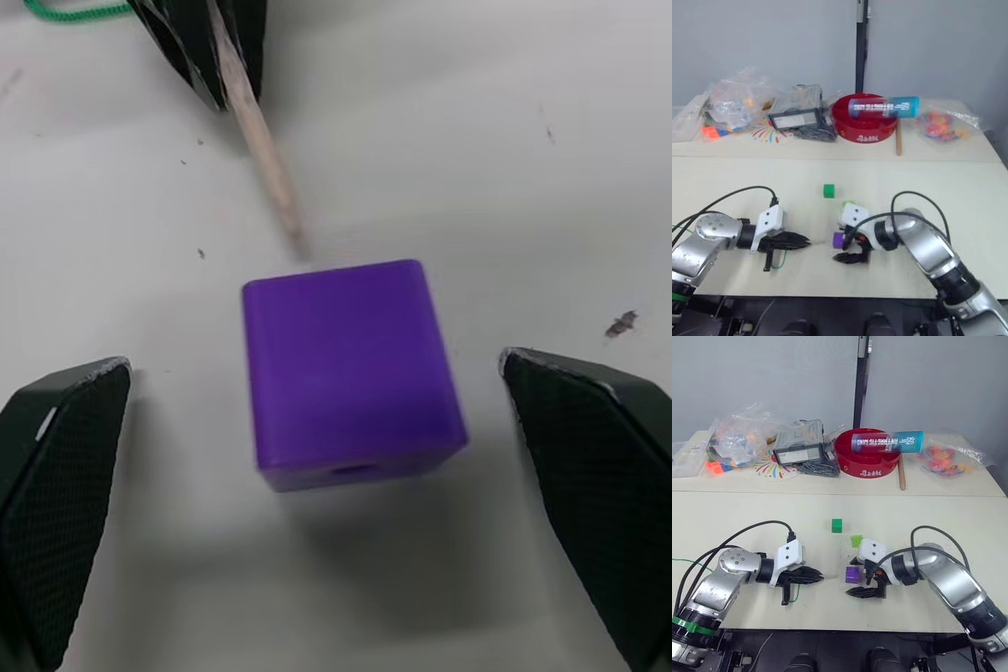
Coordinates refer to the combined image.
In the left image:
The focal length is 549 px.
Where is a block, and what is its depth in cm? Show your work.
Location: (349, 366)
Endpoints: (251, 389), (449, 362)
Size in the image = sqrt((449 - 251)^2 + (389 - 362)^2) = 200 px
Physical size ≈ 3.0 cm
Depth = focal length * physical size / size in the image = 549 * 3.0 / 200 = 8.2 cm
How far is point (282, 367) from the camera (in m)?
0.083
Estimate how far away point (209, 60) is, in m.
0.112
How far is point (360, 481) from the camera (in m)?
0.093
